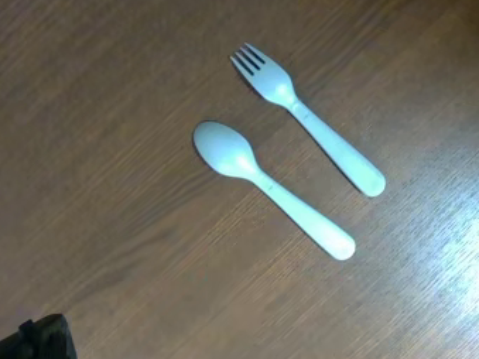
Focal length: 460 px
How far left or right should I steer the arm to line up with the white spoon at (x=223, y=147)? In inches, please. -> About 2.2in left, I think.
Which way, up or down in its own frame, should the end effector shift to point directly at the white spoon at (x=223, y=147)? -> Shift down.
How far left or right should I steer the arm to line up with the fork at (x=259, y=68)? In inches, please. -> About 1.1in left, I think.
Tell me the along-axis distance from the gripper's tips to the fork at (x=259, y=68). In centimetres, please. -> Approximately 28.1cm.
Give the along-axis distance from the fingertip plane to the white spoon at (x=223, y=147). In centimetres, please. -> 25.6cm ahead.
